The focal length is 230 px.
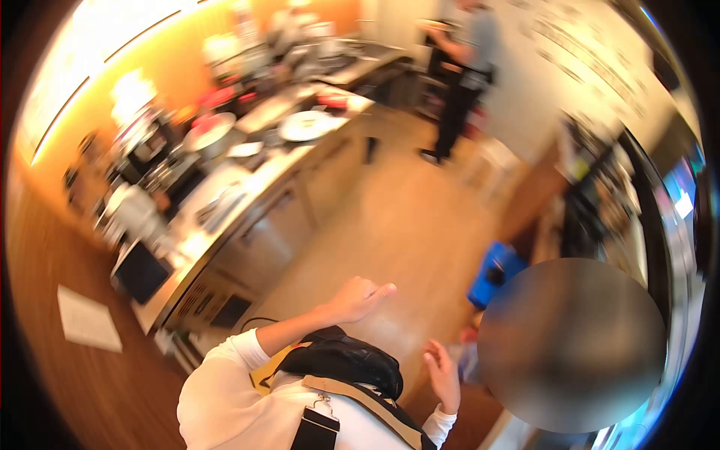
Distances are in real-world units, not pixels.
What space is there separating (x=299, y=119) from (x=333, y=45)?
867 mm

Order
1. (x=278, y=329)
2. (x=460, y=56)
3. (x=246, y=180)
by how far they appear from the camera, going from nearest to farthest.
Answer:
(x=278, y=329), (x=246, y=180), (x=460, y=56)

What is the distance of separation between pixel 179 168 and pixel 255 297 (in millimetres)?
843

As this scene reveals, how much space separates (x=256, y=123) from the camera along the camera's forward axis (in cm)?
87.2

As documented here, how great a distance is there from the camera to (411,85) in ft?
6.397

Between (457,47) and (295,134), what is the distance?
107.5cm

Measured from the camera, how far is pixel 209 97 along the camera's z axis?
2.753 feet

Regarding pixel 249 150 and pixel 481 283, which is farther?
pixel 481 283

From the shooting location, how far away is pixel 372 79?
1.490 metres

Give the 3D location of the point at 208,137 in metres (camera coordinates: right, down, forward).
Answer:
(-0.661, -0.374, 0.798)

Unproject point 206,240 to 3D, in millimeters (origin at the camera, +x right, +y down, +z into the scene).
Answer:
(-547, 62, 692)

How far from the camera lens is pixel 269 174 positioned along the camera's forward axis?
33.82 inches

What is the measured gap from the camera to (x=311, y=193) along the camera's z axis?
1.138m

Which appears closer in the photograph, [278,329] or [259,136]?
[278,329]

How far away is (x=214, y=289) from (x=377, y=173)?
1458 millimetres

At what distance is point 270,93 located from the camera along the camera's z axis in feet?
3.371

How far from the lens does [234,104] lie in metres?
0.933

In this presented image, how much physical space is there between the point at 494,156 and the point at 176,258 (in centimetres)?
195.7

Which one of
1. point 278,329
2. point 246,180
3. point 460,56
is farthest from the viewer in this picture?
point 460,56

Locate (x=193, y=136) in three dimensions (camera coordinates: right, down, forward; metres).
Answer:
(-0.743, -0.387, 0.783)

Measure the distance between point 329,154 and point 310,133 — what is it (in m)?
0.197

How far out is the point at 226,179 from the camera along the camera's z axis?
2.732 feet
